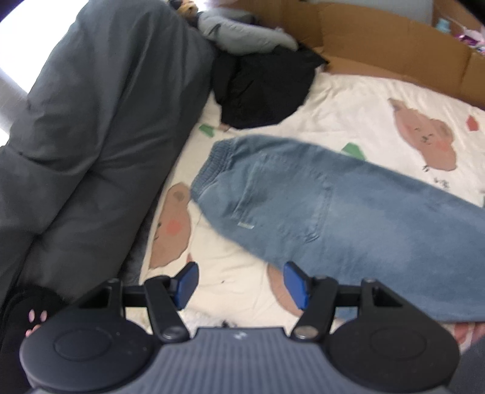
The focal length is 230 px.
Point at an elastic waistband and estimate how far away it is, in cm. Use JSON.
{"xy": [221, 152], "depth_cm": 43.3}
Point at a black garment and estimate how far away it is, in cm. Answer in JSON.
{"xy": [258, 89], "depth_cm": 47.9}
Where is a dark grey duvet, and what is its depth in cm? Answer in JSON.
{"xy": [118, 96], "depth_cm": 35.0}
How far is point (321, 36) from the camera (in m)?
0.545
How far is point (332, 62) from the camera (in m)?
0.563
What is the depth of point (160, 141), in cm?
46.4
